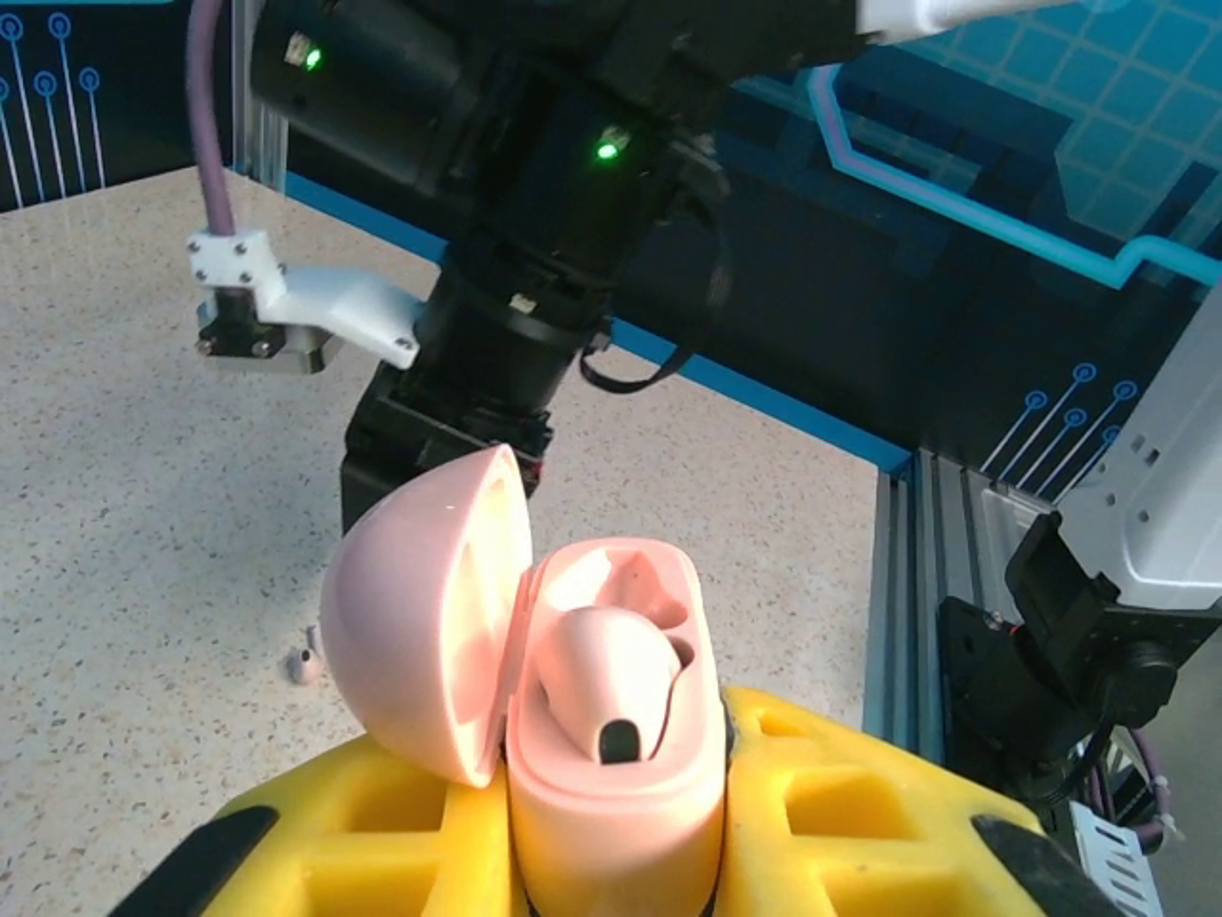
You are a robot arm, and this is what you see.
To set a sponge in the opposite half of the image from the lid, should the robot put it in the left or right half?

right

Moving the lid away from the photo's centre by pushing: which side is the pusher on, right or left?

right

